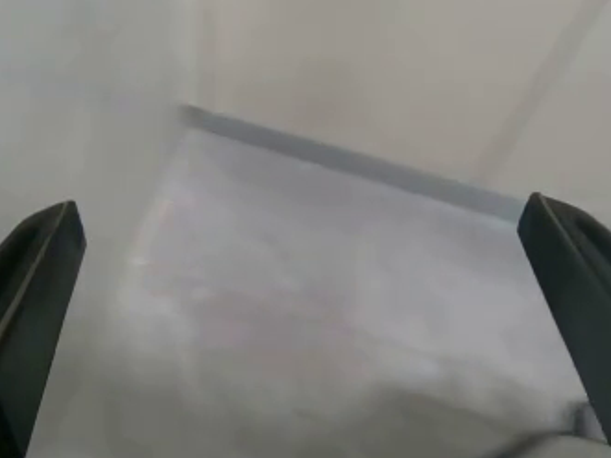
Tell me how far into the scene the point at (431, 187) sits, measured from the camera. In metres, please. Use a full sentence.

Relative to the camera, the point at (431, 187) sits at a depth of 0.918 m.

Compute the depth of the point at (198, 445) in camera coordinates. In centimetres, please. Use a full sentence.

Seen from the camera, the point at (198, 445) lies at a depth of 69.8 cm.

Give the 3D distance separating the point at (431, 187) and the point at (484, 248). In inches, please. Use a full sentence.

The 3D distance between the point at (431, 187) and the point at (484, 248) comes to 4.7 in.

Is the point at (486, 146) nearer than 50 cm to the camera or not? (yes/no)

no

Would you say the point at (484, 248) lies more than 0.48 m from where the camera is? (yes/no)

yes

